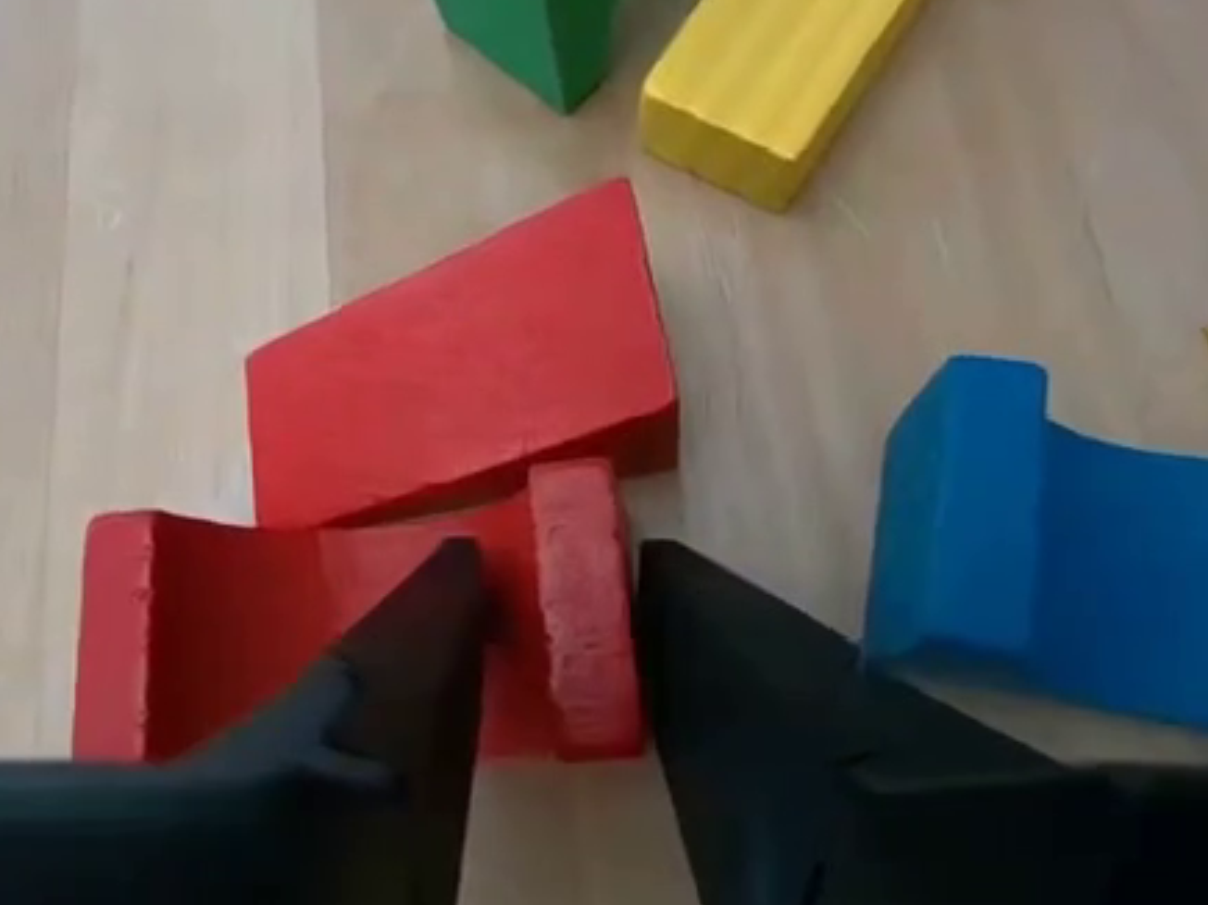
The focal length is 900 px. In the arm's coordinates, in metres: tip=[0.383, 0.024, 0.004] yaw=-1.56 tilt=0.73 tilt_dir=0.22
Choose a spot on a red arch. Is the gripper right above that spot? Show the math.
Red arch: pixel (579, 609)
Going straight down, the gripper lands at: (565, 592)
Offset right in the picture ≈ 0.004 m
Offset up in the picture ≈ -0.006 m
Picture right, in the arm's axes = (cos(yaw), sin(yaw)) = (cos(-1.56), sin(-1.56)) = (0.011, -1.000)
Picture up, in the arm's axes = (-sin(yaw), cos(yaw)) = (1.000, 0.011)
Move = offset right · picture right + offset up · picture up = 0.004 · (0.011, -1.000) + (-0.006) · (1.000, 0.011) = (-0.006, -0.004) m
Goal = tip + move = (0.383, 0.024) + (-0.006, -0.004) = (0.377, 0.020) m
Distance to move = √((-0.006)² + (-0.004)²) = 0.007 m
Lined up (within 0.02 m)? 0.007 < 0.02, so yes
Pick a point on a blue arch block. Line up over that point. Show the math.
Blue arch block: pixel (1089, 553)
Going straight down, the gripper lands at: (565, 592)
Offset right in the picture ≈ 0.057 m
Offset up in the picture ≈ 0.000 m
Picture right, in the arm's axes = (cos(yaw), sin(yaw)) = (cos(-1.56), sin(-1.56)) = (0.011, -1.000)
Picture up, in the arm's axes = (-sin(yaw), cos(yaw)) = (1.000, 0.011)
Move = offset right · picture right + offset up · picture up = 0.057 · (0.011, -1.000) + 0.000 · (1.000, 0.011) = (0.001, -0.057) m
Goal = tip + move = (0.383, 0.024) + (0.001, -0.057) = (0.384, -0.033) m
Distance to move = √(0.001² + (-0.057)²) = 0.057 m
Lined up before moving (within 0.02 m)? 0.057 ≥ 0.02, so no
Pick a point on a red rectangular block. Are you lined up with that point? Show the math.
Red rectangular block: pixel (462, 359)
Going straight down, the gripper lands at: (565, 592)
Offset right in the picture ≈ -0.011 m
Offset up in the picture ≈ 0.027 m
Picture right, in the arm's axes = (cos(yaw), sin(yaw)) = (cos(-1.56), sin(-1.56)) = (0.011, -1.000)
Picture up, in the arm's axes = (-sin(yaw), cos(yaw)) = (1.000, 0.011)
Move = offset right · picture right + offset up · picture up = -0.011 · (0.011, -1.000) + 0.027 · (1.000, 0.011) = (0.027, 0.011) m
Goal = tip + move = (0.383, 0.024) + (0.027, 0.011) = (0.410, 0.035) m
Distance to move = √(0.027² + 0.011²) = 0.029 m
Lined up (within 0.02 m)? 0.029 ≥ 0.02, so no
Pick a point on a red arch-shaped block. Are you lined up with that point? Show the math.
Red arch-shaped block: pixel (212, 634)
Going straight down, the gripper lands at: (565, 592)
Offset right in the picture ≈ -0.039 m
Offset up in the picture ≈ -0.006 m
Picture right, in the arm's axes = (cos(yaw), sin(yaw)) = (cos(-1.56), sin(-1.56)) = (0.011, -1.000)
Picture up, in the arm's axes = (-sin(yaw), cos(yaw)) = (1.000, 0.011)
Move = offset right · picture right + offset up · picture up = -0.039 · (0.011, -1.000) + (-0.006) · (1.000, 0.011) = (-0.006, 0.039) m
Goal = tip + move = (0.383, 0.024) + (-0.006, 0.039) = (0.377, 0.063) m
Distance to move = √((-0.006)² + 0.039²) = 0.039 m
Lined up (within 0.02 m)? 0.039 ≥ 0.02, so no
